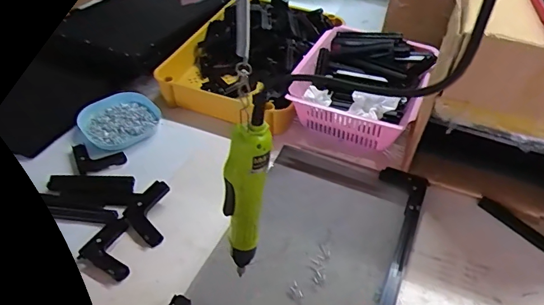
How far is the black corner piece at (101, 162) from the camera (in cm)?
72.6
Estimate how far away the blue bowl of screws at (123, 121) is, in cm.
78.2
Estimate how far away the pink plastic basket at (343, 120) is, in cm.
80.3
